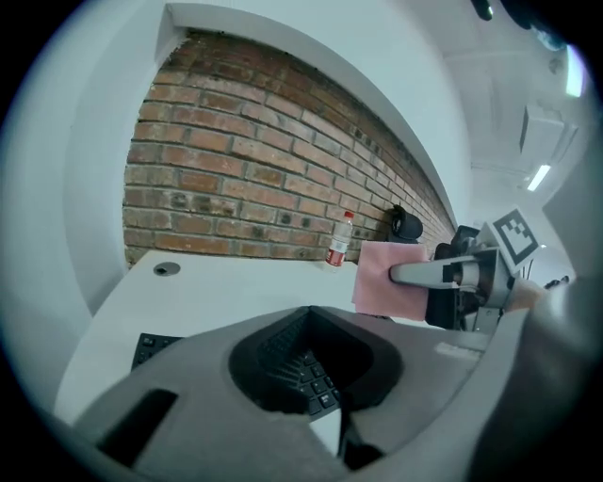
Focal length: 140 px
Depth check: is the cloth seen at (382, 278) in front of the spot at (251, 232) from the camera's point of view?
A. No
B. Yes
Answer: B. Yes
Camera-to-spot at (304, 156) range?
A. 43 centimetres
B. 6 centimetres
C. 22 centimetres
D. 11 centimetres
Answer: A. 43 centimetres
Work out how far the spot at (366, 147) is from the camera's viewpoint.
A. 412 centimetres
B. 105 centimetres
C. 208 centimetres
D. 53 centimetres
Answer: D. 53 centimetres
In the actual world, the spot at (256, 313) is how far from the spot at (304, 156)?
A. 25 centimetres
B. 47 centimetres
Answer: B. 47 centimetres
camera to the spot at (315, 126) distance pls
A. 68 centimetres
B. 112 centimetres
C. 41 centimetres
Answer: C. 41 centimetres
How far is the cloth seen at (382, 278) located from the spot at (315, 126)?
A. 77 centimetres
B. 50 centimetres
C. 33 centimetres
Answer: B. 50 centimetres
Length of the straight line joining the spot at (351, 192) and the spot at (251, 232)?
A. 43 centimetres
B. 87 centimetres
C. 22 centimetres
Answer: A. 43 centimetres
